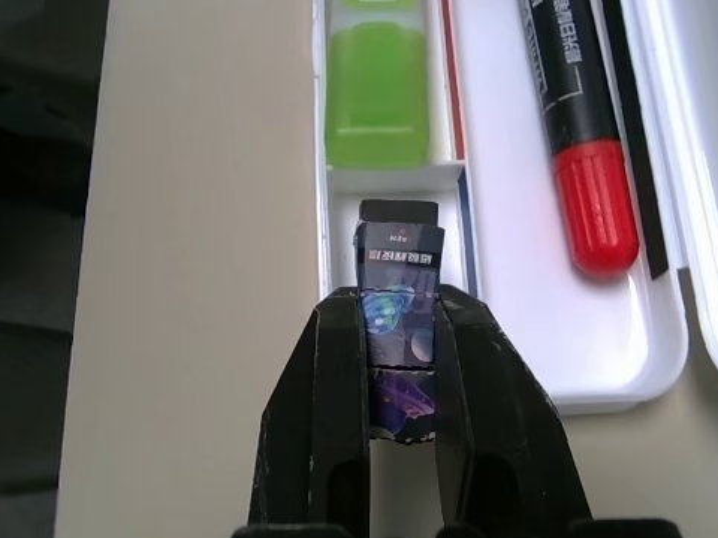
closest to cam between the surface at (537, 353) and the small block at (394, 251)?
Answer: The small block at (394, 251)
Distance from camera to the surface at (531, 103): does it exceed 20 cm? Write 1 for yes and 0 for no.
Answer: 0
